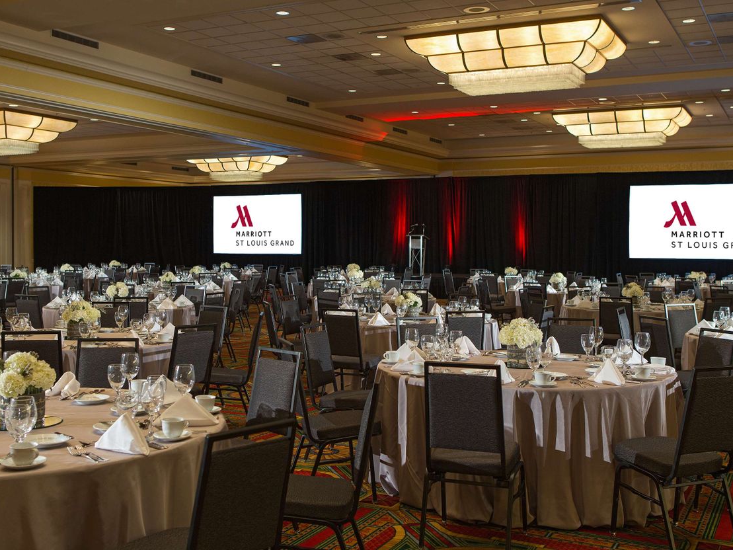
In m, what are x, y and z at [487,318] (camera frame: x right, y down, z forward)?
(1.18, 0.43, 7.66)

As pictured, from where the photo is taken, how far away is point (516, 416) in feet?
13.6

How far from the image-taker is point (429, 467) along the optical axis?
12.7 ft

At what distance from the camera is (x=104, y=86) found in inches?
395

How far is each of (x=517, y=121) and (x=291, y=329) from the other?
8.95 metres

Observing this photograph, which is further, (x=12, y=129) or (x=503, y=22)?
(x=12, y=129)

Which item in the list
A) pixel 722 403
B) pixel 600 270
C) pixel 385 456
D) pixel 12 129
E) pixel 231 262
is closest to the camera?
pixel 722 403

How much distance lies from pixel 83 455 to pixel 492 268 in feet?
58.0

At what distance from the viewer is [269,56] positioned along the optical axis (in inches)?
400

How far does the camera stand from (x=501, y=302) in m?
13.5

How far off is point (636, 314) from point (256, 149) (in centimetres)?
809

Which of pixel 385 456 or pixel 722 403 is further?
pixel 385 456

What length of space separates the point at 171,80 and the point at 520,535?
839 centimetres

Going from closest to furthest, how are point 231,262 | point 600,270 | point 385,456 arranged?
point 385,456 < point 600,270 < point 231,262

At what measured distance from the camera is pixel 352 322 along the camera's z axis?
6.66 meters

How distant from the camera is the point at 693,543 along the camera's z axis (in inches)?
158

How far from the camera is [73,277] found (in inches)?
548

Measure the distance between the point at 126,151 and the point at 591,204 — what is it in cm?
1066

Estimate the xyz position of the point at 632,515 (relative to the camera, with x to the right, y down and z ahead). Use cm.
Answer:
(143, 130, 422)

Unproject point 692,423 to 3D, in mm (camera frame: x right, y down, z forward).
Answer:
(1524, 694, 3664)

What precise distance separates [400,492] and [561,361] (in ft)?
4.42

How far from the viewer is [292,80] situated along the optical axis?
11.6m

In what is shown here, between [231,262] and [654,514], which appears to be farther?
[231,262]
